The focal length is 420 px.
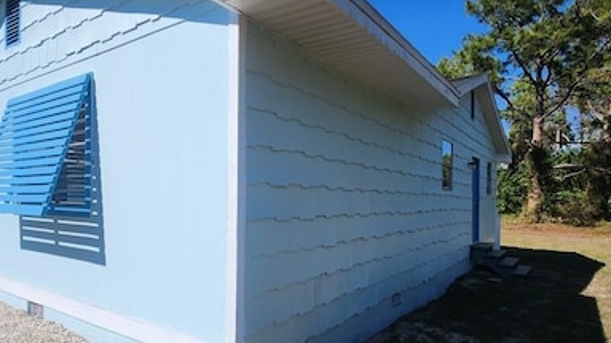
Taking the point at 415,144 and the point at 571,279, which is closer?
the point at 415,144

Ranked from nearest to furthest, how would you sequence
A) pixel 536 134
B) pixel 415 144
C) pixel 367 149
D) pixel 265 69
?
1. pixel 265 69
2. pixel 367 149
3. pixel 415 144
4. pixel 536 134

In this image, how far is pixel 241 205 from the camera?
116 inches

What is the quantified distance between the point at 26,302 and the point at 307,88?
14.1ft

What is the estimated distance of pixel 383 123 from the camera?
5.27 meters

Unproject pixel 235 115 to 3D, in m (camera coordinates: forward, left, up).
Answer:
(2.95, 0.51, 0.39)

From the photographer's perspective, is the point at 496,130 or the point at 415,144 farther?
the point at 496,130

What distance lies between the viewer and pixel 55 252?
14.8ft

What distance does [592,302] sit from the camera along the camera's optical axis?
6.90m

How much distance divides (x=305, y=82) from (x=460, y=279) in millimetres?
6268

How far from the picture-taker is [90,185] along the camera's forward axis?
13.4ft

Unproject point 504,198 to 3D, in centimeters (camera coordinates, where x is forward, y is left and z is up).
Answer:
(2223, -991, -145)

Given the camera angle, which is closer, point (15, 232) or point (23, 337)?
point (23, 337)

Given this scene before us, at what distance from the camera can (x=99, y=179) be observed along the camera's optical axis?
158 inches

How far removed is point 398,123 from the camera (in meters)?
5.69

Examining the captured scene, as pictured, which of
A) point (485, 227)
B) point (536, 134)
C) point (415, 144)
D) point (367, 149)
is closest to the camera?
point (367, 149)

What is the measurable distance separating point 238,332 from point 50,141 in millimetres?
3035

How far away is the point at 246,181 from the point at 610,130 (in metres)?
24.3

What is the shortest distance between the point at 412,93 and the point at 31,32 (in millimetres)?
4786

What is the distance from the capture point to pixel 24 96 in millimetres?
4873

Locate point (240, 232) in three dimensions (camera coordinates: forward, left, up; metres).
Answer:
(2.93, 0.48, -0.44)

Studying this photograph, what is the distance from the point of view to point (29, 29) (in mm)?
5041

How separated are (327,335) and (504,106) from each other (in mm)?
23047
